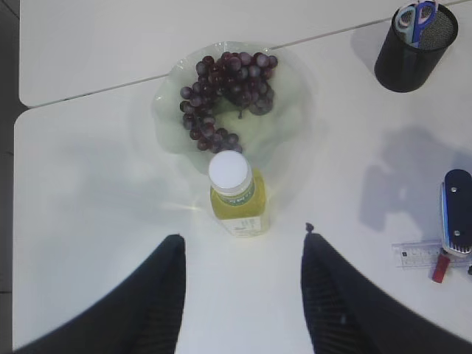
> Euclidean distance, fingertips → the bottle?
0.216 metres
